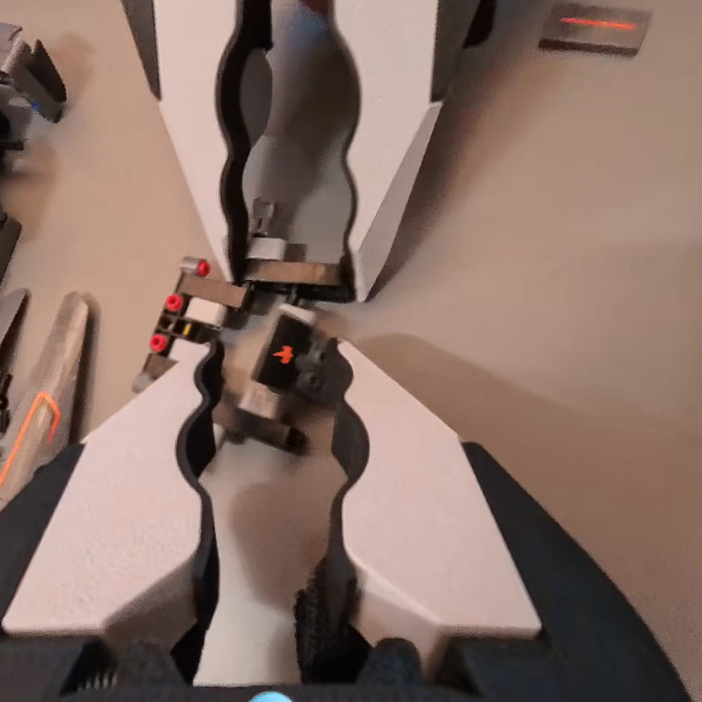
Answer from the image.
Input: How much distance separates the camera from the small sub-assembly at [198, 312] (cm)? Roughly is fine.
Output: ~17 cm
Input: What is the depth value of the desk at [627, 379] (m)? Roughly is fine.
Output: ~0.17 m
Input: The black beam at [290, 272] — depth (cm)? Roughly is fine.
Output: ~17 cm
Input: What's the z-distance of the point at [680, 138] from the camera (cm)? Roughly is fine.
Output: ~19 cm
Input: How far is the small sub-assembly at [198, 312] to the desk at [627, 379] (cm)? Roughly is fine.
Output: ~14 cm
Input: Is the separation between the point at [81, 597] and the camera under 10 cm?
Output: yes
